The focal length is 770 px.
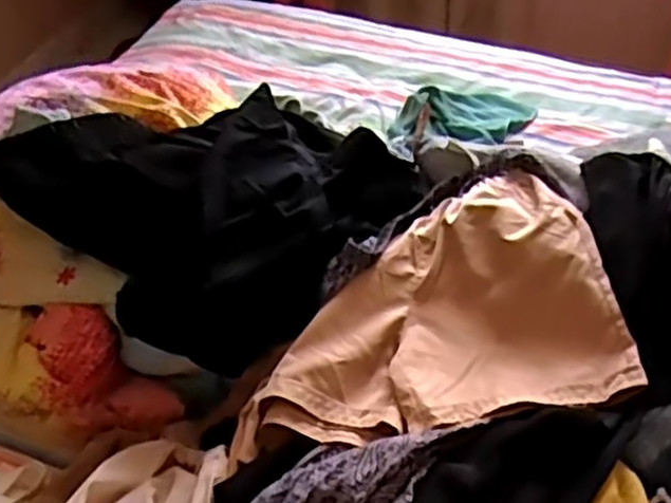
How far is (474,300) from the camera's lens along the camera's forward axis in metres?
0.84

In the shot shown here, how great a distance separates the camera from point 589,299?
2.556 feet

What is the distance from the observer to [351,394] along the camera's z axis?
807mm

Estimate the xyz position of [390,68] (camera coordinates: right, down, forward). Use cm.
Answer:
(11.4, -38.1, 160.1)

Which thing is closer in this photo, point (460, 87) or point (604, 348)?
point (604, 348)

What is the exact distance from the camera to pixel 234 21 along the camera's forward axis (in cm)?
168.4

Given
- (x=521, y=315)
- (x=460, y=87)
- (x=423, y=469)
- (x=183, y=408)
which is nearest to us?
(x=423, y=469)

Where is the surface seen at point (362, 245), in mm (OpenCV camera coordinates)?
(32, -7, 882)

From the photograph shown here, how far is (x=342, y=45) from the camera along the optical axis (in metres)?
1.64

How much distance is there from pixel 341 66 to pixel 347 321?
0.89m

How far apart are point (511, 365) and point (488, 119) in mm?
720

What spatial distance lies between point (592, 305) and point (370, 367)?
239 mm

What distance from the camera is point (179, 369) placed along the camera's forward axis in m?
0.91

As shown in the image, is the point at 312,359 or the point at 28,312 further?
the point at 28,312

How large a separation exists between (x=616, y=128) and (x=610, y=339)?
775mm

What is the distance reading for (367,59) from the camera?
1.62 metres

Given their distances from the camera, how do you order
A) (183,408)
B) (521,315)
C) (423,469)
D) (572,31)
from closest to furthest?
(423,469)
(521,315)
(183,408)
(572,31)

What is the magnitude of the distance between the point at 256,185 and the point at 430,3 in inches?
62.19

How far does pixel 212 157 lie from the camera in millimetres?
869

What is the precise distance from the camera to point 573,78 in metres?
1.53

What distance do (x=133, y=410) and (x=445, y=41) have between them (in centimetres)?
109.2

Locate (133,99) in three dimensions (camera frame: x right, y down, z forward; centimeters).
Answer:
(-29.8, -22.4, 115.3)

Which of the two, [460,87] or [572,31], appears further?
[572,31]
